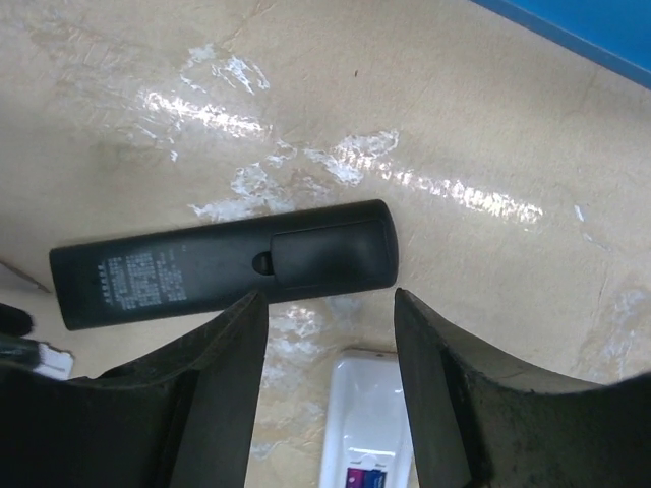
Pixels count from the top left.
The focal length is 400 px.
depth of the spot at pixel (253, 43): 20.7 cm
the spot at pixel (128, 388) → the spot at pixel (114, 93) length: 20.6 cm
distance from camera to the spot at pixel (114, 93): 21.2 cm
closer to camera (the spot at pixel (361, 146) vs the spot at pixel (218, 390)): The spot at pixel (218, 390)
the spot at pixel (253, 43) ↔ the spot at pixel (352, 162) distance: 8.0 cm
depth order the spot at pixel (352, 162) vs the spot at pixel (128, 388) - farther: The spot at pixel (352, 162)
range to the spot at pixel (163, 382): 6.7 cm
